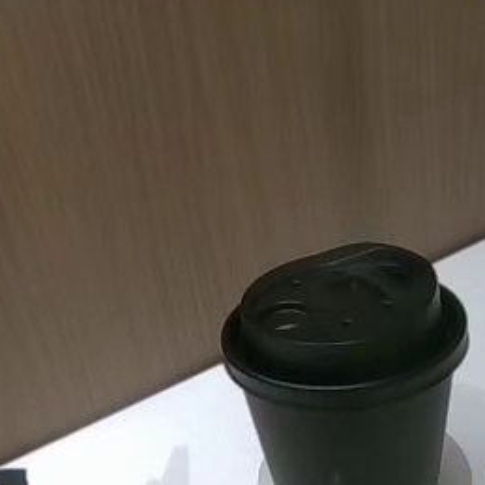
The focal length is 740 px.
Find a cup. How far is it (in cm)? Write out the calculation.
Location: (345, 345)
Edges: (256, 433), (465, 349)
Apparent span = √((465 - 256)² + (433 - 349)²) = 225 px
True span ≈ 8.0 cm
Depth = focal length · true span / apparent span = 740 · 8.0 / 225 = 26.3 cm
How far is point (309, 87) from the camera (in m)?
0.411
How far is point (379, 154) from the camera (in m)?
0.452
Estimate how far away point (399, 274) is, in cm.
26.9
